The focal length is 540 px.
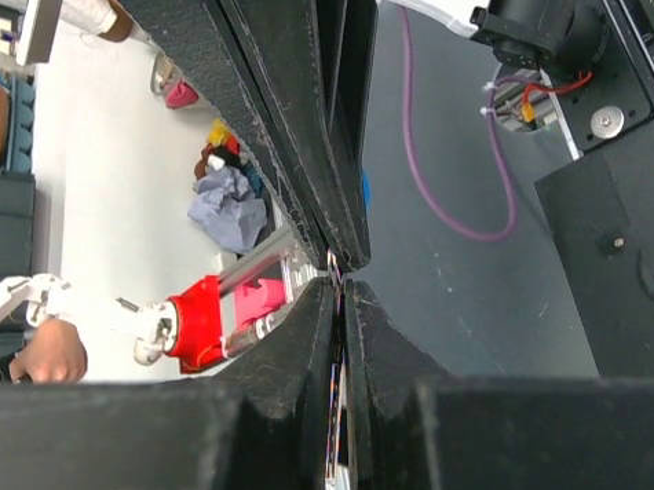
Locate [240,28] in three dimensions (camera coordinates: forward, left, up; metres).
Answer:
(0.106, 0.017, 0.043)

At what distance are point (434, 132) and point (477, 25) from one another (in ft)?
0.787

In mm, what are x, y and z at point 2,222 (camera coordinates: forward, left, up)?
(1974, 1163, 83)

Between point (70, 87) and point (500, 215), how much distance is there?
2435 millimetres

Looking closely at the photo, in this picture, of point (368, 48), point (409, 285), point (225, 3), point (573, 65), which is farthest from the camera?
point (409, 285)

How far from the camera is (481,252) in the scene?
0.570 meters

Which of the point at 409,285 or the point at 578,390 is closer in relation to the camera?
the point at 578,390

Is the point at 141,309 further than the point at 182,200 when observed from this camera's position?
No

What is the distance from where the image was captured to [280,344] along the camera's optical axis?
0.309 ft

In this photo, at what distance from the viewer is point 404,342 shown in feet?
0.312

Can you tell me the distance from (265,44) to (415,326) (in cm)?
56.1

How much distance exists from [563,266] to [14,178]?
6.919ft

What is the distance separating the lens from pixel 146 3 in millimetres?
102

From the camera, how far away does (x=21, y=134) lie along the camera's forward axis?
225.4 centimetres

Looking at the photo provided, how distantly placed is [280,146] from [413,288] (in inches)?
21.28

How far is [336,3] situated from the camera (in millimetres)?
127

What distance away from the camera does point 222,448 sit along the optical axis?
1.40 inches

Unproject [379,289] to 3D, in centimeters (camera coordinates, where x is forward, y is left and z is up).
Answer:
(69.3, -6.7, -5.6)

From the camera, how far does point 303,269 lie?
0.838 metres

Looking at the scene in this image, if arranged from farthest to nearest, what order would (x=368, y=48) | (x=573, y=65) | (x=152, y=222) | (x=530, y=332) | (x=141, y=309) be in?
(x=152, y=222) → (x=141, y=309) → (x=530, y=332) → (x=573, y=65) → (x=368, y=48)

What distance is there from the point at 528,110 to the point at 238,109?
0.466 metres

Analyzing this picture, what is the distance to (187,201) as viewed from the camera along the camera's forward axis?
8.322 ft

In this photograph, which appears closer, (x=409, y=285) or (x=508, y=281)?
(x=508, y=281)
